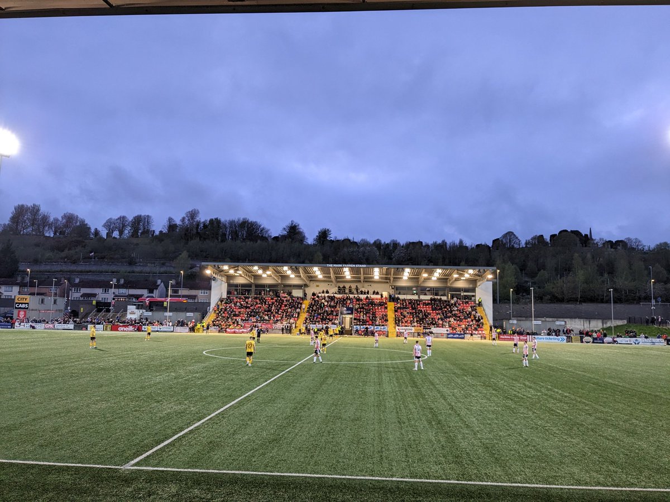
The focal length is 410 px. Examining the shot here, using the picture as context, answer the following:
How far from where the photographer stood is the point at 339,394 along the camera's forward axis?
44.1 feet

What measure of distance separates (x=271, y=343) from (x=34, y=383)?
23980 millimetres

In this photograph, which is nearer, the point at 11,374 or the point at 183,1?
the point at 183,1

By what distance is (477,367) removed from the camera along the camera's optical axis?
862 inches

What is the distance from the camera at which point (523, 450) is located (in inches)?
318

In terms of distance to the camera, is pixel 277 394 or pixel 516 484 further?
pixel 277 394

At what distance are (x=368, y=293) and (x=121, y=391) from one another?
5578 centimetres

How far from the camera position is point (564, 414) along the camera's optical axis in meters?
11.4

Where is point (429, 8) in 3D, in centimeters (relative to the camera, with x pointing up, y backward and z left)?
(267, -452, -104)

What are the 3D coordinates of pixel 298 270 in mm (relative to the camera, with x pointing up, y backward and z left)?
(-3052, -63312, 5632)

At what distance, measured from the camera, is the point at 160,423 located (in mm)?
9398

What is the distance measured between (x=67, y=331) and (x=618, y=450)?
60.9 metres

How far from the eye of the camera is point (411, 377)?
17.9 meters

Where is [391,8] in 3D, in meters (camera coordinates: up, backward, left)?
(2.69, -4.56, -0.63)

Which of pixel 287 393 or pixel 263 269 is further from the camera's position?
pixel 263 269

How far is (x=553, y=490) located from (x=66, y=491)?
7086mm

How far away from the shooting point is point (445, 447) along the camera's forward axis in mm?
8188

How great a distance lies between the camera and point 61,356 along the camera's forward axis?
2245cm

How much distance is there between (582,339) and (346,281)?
3436 centimetres

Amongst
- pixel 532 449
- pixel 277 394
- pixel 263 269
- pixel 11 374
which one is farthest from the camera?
pixel 263 269

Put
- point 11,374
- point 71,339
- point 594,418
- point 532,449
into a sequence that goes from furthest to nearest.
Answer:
point 71,339
point 11,374
point 594,418
point 532,449

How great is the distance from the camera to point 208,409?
35.8 feet

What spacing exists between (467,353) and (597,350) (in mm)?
15660
